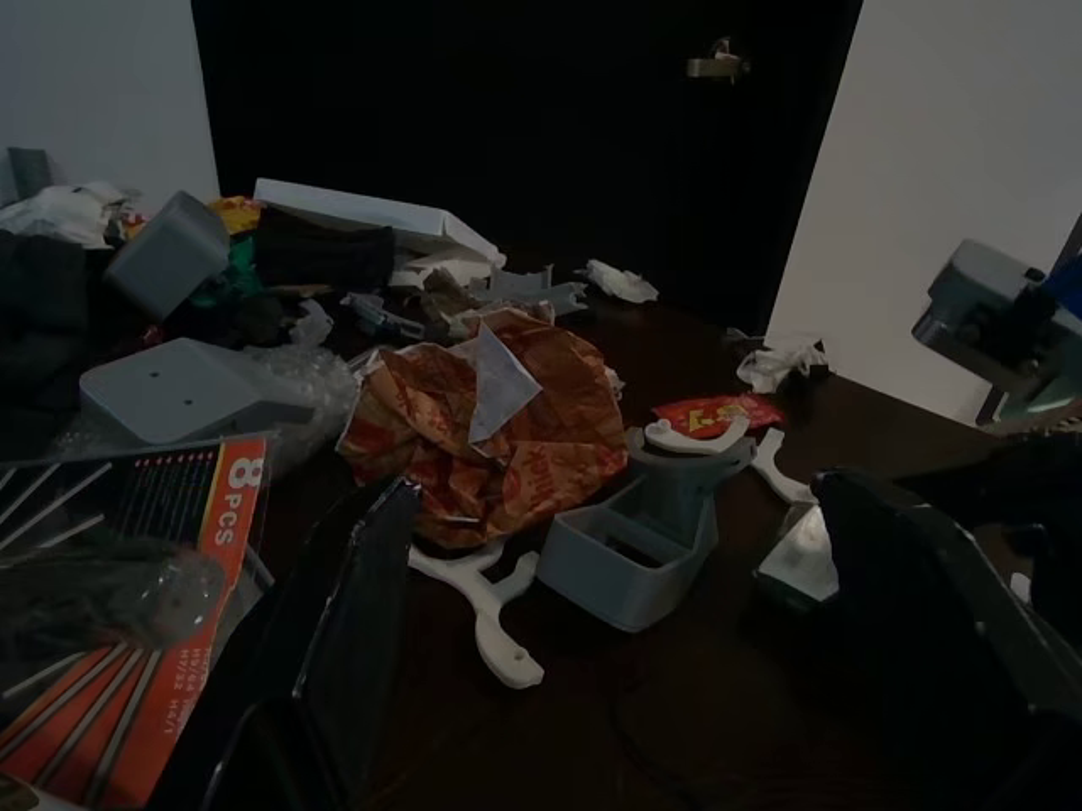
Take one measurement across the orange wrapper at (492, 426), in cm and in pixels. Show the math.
Actual span: about 12.8 cm
Endpoints: (356, 477), (608, 384)
Span in the image = sqrt((608 - 356)^2 + (477 - 384)^2) = 269 px
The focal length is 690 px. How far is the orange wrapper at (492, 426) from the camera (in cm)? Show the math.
Depth = focal length * actual span / span in the image = 690 * 12.8 / 269 = 32.8 cm
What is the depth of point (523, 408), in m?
0.31
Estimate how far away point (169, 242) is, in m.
0.32
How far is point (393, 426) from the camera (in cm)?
30.9
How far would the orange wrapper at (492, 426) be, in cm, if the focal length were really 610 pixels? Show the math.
Depth = focal length * actual span / span in the image = 610 * 12.8 / 269 = 29.0 cm
